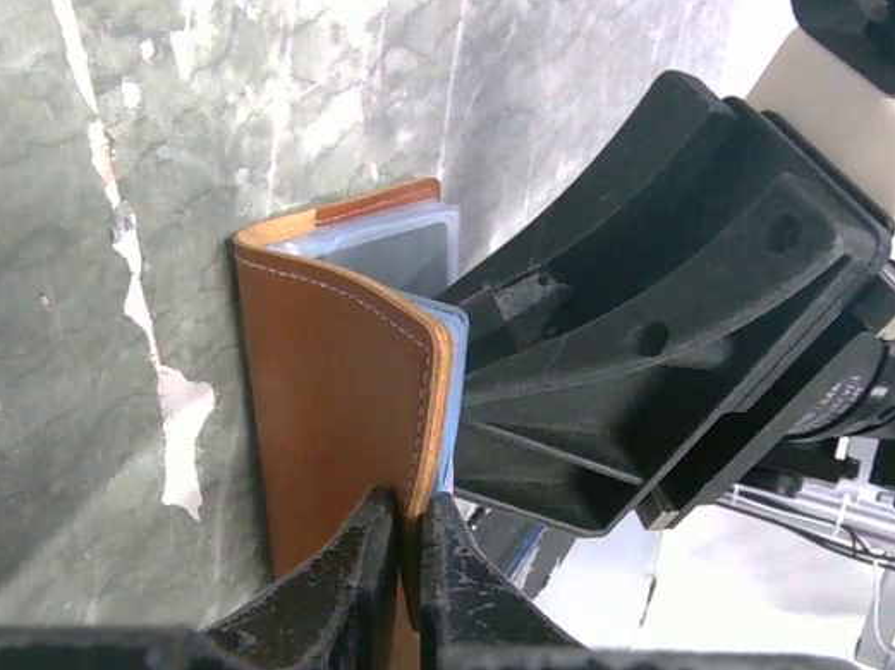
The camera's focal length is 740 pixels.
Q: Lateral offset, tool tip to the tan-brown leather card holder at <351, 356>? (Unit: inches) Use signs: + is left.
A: 0.5
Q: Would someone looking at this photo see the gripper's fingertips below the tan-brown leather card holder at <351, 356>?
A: yes
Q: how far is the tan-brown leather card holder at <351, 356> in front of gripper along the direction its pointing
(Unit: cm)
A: 1.8
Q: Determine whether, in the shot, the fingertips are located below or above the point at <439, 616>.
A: above
